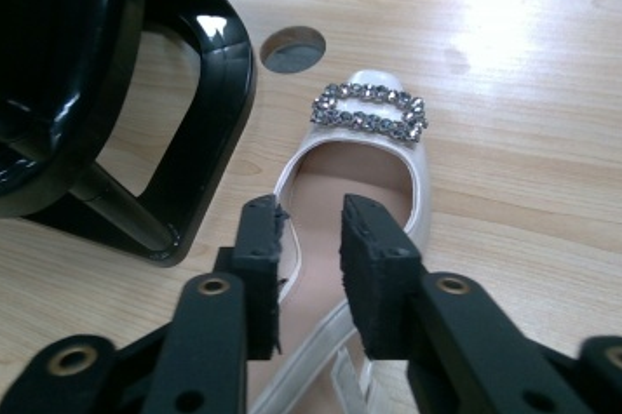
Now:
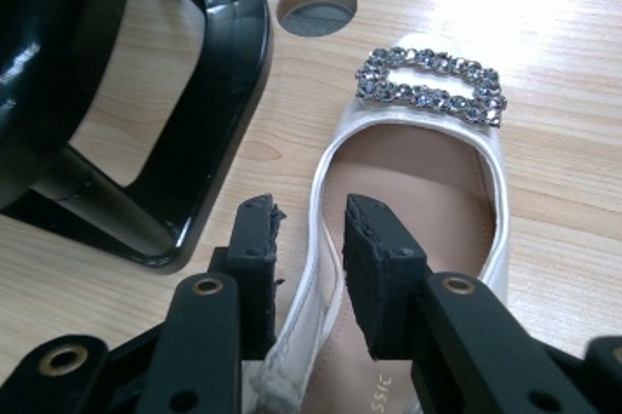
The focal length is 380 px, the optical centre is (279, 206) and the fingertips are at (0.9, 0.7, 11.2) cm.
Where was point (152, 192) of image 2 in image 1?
[156, 202]
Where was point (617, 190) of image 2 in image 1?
[528, 190]
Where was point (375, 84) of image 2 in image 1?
[324, 112]
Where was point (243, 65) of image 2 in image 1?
[230, 98]
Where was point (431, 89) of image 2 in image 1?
[366, 114]
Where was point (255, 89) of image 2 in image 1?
[240, 118]
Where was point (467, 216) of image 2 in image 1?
[403, 213]
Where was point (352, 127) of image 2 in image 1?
[307, 145]
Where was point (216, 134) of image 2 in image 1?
[208, 155]
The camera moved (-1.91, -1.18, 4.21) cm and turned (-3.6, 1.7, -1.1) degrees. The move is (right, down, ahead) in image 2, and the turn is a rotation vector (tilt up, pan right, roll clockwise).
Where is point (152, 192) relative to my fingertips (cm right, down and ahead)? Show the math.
In image 1: (156, 202)
Lens distortion: small
Corrected for the turn = (156, 202) rotated by (3.6, -1.7, 1.1) degrees = (143, 175)
Parallax in y = 175 − 192 = -17 px
Pixels from centre = 175 − 206 = -31 px
Depth = (focal length × move down − pixels from centre × move ahead) ÷ parallax = (380 × (-1.18) − (-31) × 4.21) ÷ (-17) = (-448.4 − (-130.51)) ÷ (-17) = -317.89 ÷ (-17) = 18.7 cm
Right of the camera = (x − centre x) × depth ÷ focal length = (152 − 279) × 18.7 ÷ 380 = -6.2 cm
Down from the camera = (y − centre y) × depth ÷ focal length = (192 − 206) × 18.7 ÷ 380 = -0.7 cm
Offset = (right, down, depth) − fingertips = (-6.2, -0.7, 18.7) − (0.9, 0.7, 11.2) = (-7.1, -1.4, 7.5) cm
Is that point where the fingertips would close? no
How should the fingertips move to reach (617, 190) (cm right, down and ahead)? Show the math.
In image 1: (528, 190)
Lens distortion: small
Corrected for the turn = (528, 190) rotated by (3.6, -1.7, 1.1) degrees = (514, 171)
Parallax in x = 514 − 617 = -103 px
Pixels from centre = 514 − 279 = 235 px
Depth = (focal length × move right − pixels from centre × move ahead) ÷ parallax = (380 × (-1.91) − 235 × 4.21) ÷ (-103) = (-725.8 − 989.35) ÷ (-103) = -1715.15 ÷ (-103) = 16.7 cm
Right of the camera = (x − centre x) × depth ÷ focal length = (617 − 279) × 16.7 ÷ 380 = 14.9 cm
Down from the camera = (y − centre y) × depth ÷ focal length = (190 − 206) × 16.7 ÷ 380 = -0.7 cm
Offset = (right, down, depth) − fingertips = (14.9, -0.7, 16.7) − (0.9, 0.7, 11.2) = (14.0, -1.4, 5.5) cm
Is that point where the fingertips would close? no
